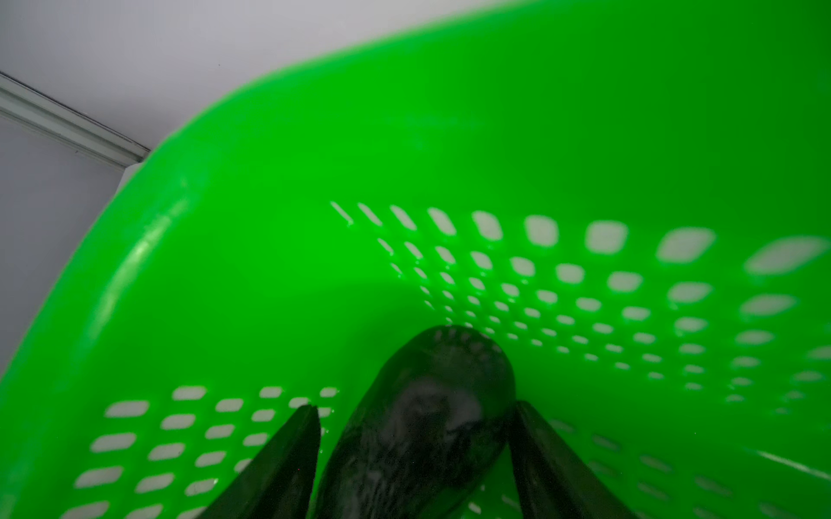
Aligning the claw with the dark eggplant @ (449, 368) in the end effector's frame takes 0.5 in to the right and 0.9 in up.
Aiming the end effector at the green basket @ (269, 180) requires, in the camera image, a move up.
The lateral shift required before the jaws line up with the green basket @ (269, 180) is 1.1 in to the left.
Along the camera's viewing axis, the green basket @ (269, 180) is 2.3 in out.
